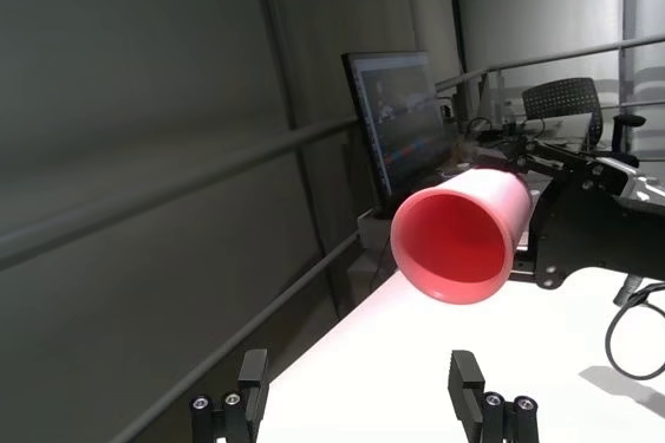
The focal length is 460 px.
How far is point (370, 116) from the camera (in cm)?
107.9
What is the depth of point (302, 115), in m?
1.515
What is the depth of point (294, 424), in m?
0.498
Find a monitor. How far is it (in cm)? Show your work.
Location: (392, 88)
Edges: (384, 54), (417, 179)
Size in the image = √((417 − 384)² + (179 − 54)²) = 129 px
Real size ≈ 34.5 cm
Depth = focal length × real size / size in the image = 460 × 34.5 / 129 = 123.0 cm
